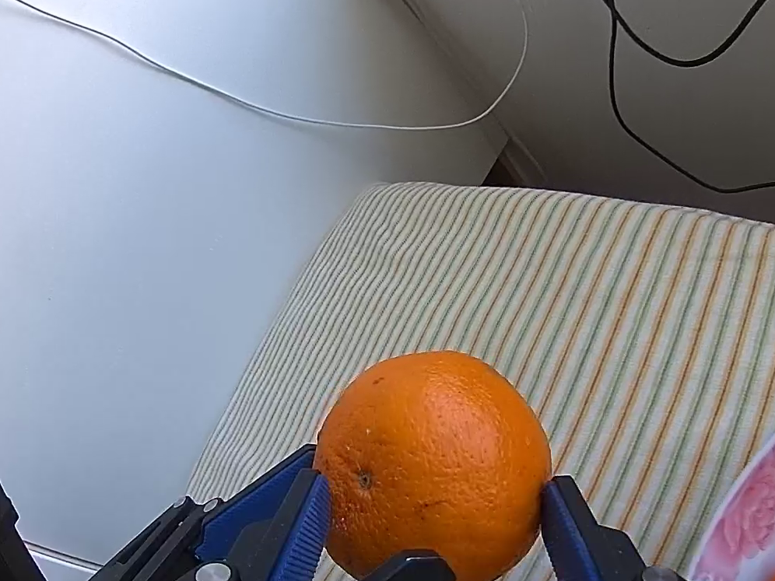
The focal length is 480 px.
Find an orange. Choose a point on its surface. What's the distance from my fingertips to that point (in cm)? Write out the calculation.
Where the fingertips would meet: pixel (433, 494), depth: about 12.9 cm
Orange: pixel (429, 455), depth: about 10.5 cm
Ahead = object depth - fingertip depth = 10.5 - 12.9 = -2.4 cm
Right of the fingertips: about -0.1 cm
Down from the fingertips: about -1.6 cm
Straight-line distance = sqrt(ahead^2 + right^2 + down^2) = sqrt((-2.4)^2 + (-0.1)^2 + (-1.6)^2) = 2.9 cm
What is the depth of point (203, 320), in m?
0.359
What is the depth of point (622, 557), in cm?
8.1
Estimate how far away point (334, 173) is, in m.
0.395
